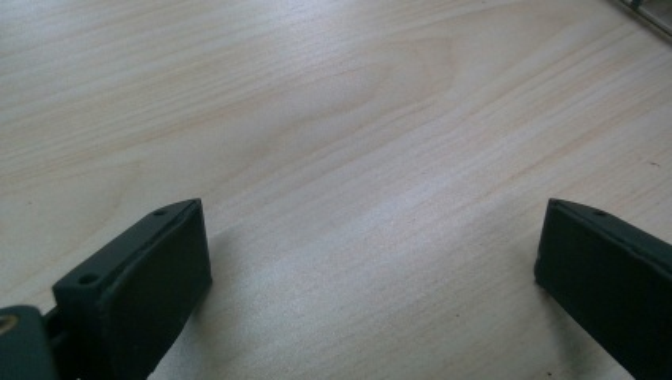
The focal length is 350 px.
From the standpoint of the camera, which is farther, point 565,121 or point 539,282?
point 565,121

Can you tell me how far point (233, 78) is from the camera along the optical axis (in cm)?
13.4

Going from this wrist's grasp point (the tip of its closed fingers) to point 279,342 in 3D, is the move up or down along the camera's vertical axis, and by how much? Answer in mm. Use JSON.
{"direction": "down", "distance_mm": 34}

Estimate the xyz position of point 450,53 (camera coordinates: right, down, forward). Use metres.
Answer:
(0.047, -0.056, 0.139)

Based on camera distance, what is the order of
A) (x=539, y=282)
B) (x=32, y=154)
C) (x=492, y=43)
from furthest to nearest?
(x=492, y=43)
(x=32, y=154)
(x=539, y=282)

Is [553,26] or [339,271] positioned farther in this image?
[553,26]

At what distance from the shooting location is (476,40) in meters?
0.143

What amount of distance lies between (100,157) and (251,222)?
0.197 ft

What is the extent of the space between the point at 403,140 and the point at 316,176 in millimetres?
33

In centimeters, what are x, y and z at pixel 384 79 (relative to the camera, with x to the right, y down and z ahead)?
(1.9, -4.3, 13.3)

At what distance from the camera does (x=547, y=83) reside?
132 mm

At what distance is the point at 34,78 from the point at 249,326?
13.2 cm

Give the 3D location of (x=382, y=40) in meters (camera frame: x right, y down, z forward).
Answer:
(0.019, -0.062, 0.143)

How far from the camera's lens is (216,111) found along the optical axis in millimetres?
127

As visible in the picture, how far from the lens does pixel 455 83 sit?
13.2cm

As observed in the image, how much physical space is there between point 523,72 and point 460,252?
0.081 metres

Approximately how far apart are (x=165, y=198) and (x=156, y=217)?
3.5 centimetres

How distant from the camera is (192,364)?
90mm

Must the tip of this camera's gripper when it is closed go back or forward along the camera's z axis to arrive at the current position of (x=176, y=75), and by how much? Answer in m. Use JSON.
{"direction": "forward", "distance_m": 0.021}

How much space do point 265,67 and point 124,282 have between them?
0.101m

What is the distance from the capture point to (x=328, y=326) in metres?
0.094

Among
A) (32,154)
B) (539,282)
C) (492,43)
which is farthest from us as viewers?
(492,43)

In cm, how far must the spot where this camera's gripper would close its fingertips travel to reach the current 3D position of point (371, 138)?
2.7

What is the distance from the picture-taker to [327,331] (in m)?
0.093

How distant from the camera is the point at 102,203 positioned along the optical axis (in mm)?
111

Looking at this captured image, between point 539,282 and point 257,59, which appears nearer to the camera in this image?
point 539,282

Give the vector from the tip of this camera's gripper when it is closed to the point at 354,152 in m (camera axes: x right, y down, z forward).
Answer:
(-0.003, -0.020, 0.005)
